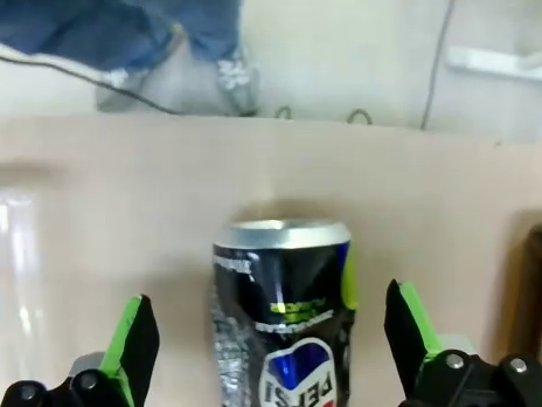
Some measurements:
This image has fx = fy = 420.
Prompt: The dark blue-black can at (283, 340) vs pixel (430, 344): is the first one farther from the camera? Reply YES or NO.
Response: YES

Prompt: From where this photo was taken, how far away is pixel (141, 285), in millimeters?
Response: Roughly 183 mm

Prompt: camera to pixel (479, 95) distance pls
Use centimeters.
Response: Roughly 94.4 cm

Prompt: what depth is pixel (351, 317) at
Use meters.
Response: Roughly 0.152 m

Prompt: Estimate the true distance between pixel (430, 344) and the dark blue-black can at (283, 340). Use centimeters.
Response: Roughly 5.0 cm

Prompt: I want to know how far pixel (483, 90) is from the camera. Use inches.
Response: Roughly 37.1 in

